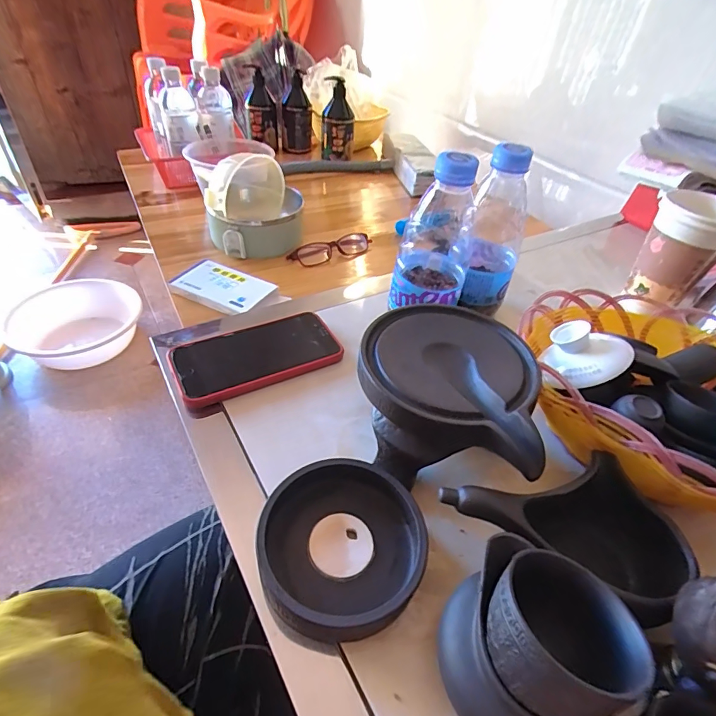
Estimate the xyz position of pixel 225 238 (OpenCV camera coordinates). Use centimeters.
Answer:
(-19.0, -17.2, 61.1)

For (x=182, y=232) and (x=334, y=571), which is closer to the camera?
(x=334, y=571)

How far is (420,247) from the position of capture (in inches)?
15.70

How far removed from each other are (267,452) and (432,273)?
0.759 ft

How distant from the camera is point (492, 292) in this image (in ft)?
1.343

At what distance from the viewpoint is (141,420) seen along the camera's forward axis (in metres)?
1.073

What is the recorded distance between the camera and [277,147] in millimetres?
996

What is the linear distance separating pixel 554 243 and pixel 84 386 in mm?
1198

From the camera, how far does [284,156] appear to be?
982 millimetres

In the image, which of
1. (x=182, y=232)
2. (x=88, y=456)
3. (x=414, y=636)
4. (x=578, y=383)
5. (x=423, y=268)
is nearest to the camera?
(x=414, y=636)

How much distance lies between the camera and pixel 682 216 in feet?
1.335

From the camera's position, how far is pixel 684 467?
9.50 inches

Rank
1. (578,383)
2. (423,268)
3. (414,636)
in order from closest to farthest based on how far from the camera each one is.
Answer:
(414,636) → (578,383) → (423,268)

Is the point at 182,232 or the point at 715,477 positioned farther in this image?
the point at 182,232

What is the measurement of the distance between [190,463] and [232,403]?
2.432 feet

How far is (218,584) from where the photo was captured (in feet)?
1.058

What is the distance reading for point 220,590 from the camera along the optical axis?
1.053 feet

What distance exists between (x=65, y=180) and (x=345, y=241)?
7.517 ft

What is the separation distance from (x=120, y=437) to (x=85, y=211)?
1.576 meters

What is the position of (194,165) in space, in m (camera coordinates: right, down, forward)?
(-0.260, -0.307, 0.679)

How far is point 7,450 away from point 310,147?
1024 millimetres

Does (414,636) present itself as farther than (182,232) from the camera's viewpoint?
No

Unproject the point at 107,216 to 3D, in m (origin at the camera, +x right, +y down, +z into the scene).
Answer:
(-1.197, -0.678, 2.036)
